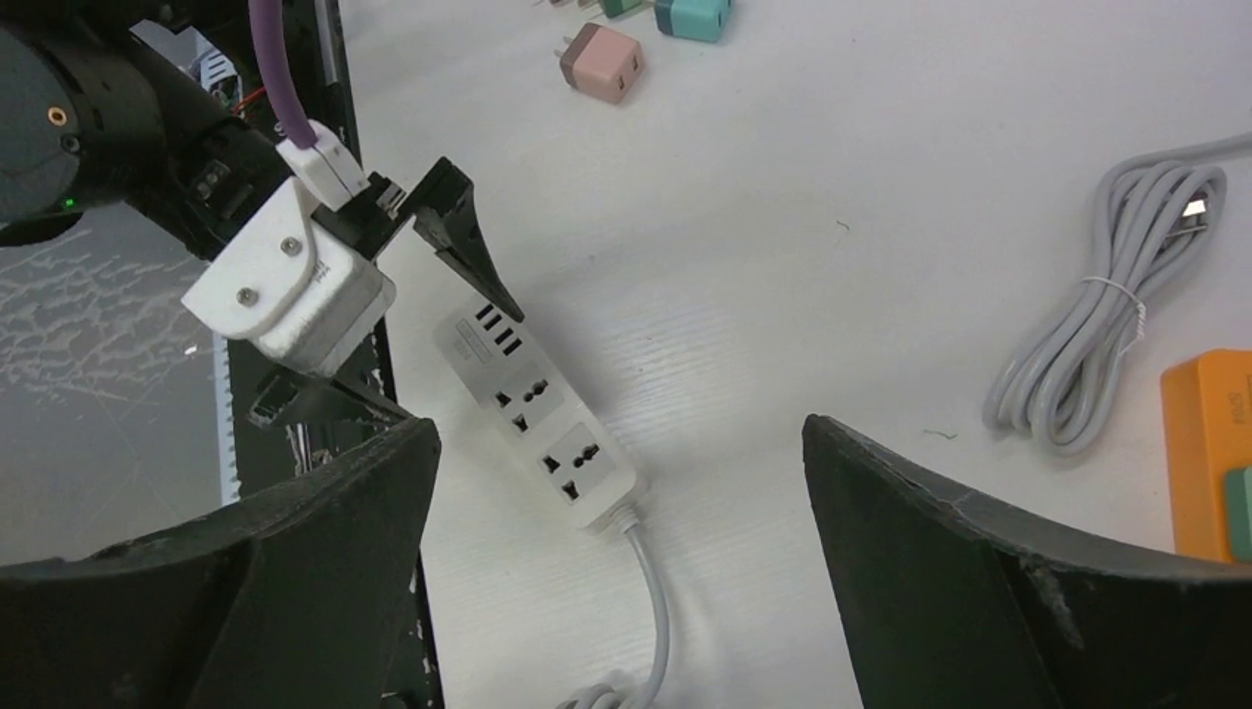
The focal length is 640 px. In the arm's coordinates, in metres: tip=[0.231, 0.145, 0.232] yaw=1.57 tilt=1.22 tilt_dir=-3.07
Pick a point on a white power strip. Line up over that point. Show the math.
White power strip: at (545, 421)
Spot straight below the gripper: (698, 513)
Offset right in the picture ≈ -0.082 m
Offset up in the picture ≈ 0.049 m
Picture right, in the arm's axes = (cos(yaw), sin(yaw)) = (cos(1.57), sin(1.57)) = (0.001, 1.000)
Picture up, in the arm's axes = (-sin(yaw), cos(yaw)) = (-1.000, 0.001)
Move = offset right × picture right + offset up × picture up = -0.082 × (0.001, 1.000) + 0.049 × (-1.000, 0.001) = (-0.049, -0.082) m
Goal = tip + move = (0.231, 0.145) + (-0.049, -0.082) = (0.182, 0.063) m
Distance to move = √((-0.049)² + (-0.082)²) = 0.096 m
Lined up before the move (within 0.02 m)? 0.096 ≥ 0.02, so no
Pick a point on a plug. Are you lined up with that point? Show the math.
Plug: at (601, 59)
Spot straight below the gripper: (698, 513)
Offset right in the picture ≈ -0.052 m
Offset up in the picture ≈ 0.302 m
Picture right, in the arm's axes = (cos(yaw), sin(yaw)) = (cos(1.57), sin(1.57)) = (0.001, 1.000)
Picture up, in the arm's axes = (-sin(yaw), cos(yaw)) = (-1.000, 0.001)
Move = offset right × picture right + offset up × picture up = -0.052 × (0.001, 1.000) + 0.302 × (-1.000, 0.001) = (-0.302, -0.052) m
Goal = tip + move = (0.231, 0.145) + (-0.302, -0.052) = (-0.071, 0.093) m
Distance to move = √((-0.302)² + (-0.052)²) = 0.306 m
Lined up (within 0.02 m)? 0.306 ≥ 0.02, so no
